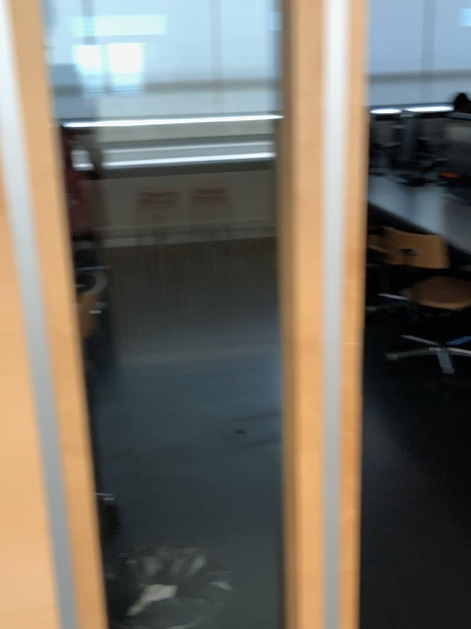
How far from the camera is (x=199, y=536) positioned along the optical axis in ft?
9.49

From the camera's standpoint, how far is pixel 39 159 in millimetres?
1401

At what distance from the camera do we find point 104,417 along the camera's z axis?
390cm

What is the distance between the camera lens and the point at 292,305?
1588mm

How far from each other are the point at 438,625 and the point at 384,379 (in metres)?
1.94

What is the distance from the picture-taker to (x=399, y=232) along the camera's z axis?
427 centimetres

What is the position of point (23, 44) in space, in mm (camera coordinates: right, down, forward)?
(-340, -432, 1340)

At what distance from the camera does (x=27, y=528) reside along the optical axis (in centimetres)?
158

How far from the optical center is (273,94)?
4.84ft

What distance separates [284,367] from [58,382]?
17.5 inches

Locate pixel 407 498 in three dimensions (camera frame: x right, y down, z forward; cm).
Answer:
(65, 70, 311)

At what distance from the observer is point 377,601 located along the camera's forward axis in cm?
251

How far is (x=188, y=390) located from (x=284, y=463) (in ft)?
8.15

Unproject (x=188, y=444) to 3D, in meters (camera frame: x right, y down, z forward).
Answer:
(-0.21, 0.57, 3.60)

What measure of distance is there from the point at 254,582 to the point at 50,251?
1.53 m

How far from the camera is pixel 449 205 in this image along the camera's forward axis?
4.43 metres
